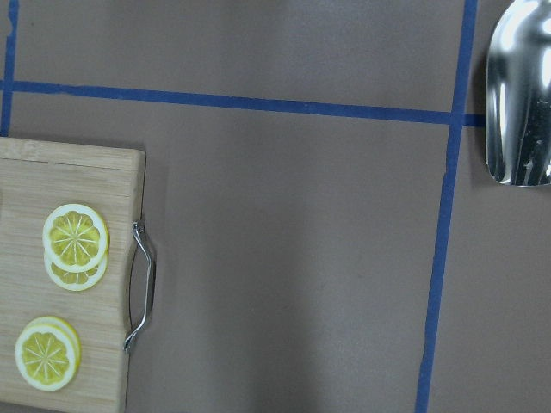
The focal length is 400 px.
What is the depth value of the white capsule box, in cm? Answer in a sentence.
The camera can't see the white capsule box from here.
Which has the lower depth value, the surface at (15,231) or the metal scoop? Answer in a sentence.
Weighing the surface at (15,231) against the metal scoop for camera distance, the nearer is the metal scoop.
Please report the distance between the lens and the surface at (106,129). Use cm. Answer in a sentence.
Measured from the camera, the surface at (106,129) is 35.6 centimeters away.
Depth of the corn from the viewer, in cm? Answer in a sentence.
I can't spot any corn.
